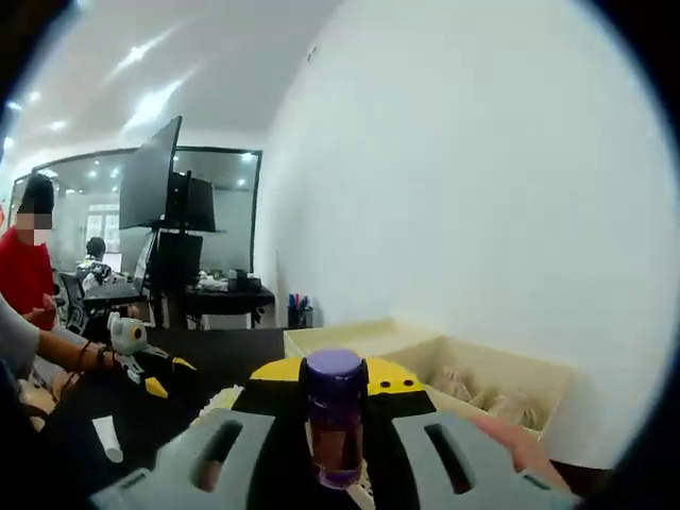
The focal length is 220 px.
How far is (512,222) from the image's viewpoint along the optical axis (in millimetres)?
214

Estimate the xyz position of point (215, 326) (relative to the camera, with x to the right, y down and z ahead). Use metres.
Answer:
(-1.402, 0.829, 2.221)

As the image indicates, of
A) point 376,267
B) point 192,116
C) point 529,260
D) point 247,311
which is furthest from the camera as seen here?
point 192,116

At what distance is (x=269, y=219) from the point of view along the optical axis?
164.4 cm

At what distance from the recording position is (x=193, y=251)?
1.134m

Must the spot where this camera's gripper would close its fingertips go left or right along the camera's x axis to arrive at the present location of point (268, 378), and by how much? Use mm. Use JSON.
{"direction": "left", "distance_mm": 39}

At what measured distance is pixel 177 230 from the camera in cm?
99.2

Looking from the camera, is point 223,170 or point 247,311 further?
point 223,170

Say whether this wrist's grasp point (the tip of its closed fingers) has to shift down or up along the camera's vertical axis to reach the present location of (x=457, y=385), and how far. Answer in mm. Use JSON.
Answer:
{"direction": "down", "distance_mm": 120}

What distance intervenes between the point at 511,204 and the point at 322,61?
117.8 centimetres

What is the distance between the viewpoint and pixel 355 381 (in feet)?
0.294

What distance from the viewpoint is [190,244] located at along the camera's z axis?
1.090 m

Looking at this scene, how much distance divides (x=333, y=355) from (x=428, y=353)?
244 mm

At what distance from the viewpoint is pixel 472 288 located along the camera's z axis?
0.270 meters

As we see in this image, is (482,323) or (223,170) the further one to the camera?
(223,170)

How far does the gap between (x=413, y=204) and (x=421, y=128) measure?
150 mm

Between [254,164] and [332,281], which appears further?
[254,164]

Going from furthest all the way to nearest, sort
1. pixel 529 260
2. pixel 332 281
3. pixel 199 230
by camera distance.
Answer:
pixel 199 230 > pixel 332 281 > pixel 529 260

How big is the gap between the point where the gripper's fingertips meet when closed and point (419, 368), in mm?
216

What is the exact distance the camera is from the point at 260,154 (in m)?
2.467

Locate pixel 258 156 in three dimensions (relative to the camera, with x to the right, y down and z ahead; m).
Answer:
(-0.970, -1.207, 2.478)

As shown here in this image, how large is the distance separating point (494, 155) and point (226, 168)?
279.2 centimetres

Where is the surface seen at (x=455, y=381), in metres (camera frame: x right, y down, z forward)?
(0.159, 0.172, 0.237)

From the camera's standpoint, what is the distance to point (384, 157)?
18.08 inches

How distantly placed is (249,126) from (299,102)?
1.316 m

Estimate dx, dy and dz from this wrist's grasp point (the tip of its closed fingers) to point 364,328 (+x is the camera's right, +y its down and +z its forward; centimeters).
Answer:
(3.7, 7.5, 25.2)

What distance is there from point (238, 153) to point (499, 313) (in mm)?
2905
